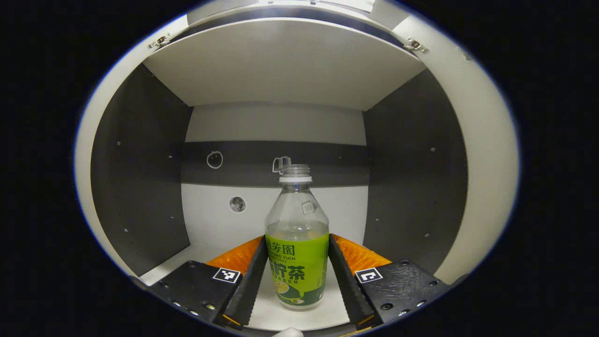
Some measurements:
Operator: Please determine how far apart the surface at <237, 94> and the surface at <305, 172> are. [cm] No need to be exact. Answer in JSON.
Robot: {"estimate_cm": 30}
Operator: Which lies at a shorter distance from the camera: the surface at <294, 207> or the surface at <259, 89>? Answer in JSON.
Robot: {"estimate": "surface at <294, 207>"}
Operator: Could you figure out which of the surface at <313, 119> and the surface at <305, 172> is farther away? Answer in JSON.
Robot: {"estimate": "surface at <313, 119>"}
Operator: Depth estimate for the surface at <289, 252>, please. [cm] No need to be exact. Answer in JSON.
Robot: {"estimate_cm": 10}
